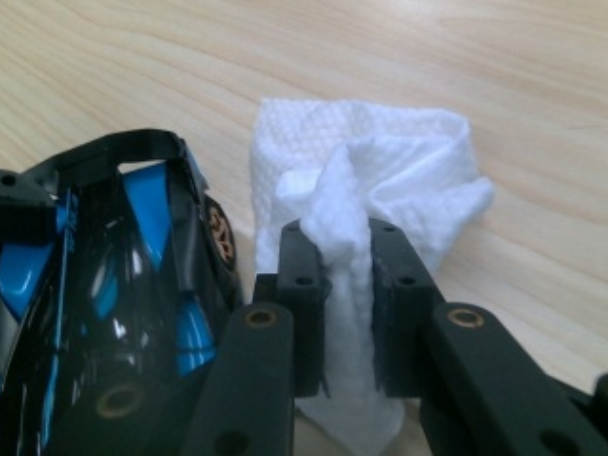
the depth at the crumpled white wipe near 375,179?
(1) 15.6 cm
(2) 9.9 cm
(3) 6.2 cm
(2)
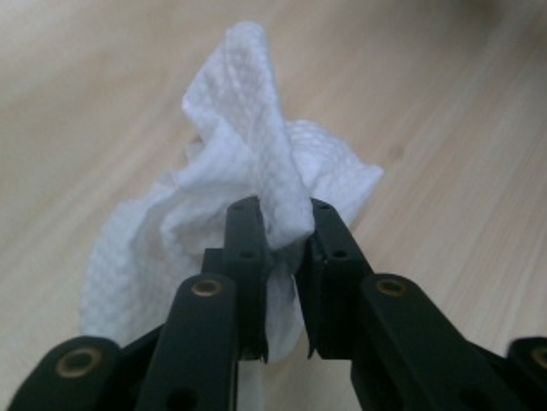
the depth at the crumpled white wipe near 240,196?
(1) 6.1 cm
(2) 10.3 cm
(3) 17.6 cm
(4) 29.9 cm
(2)
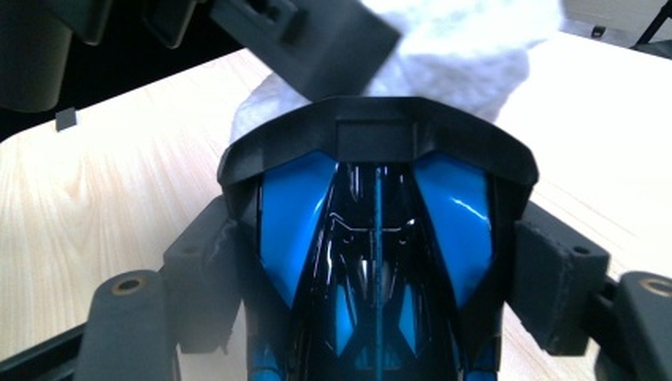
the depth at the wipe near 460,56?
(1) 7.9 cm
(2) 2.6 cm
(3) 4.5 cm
(1)
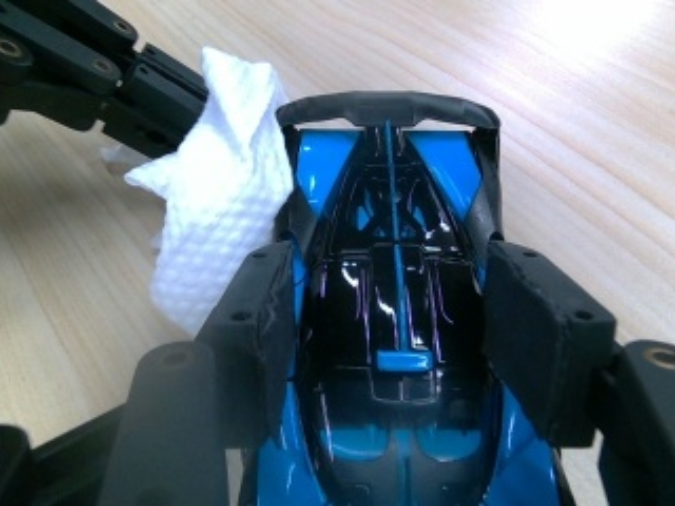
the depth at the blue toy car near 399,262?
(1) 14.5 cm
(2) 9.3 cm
(2)
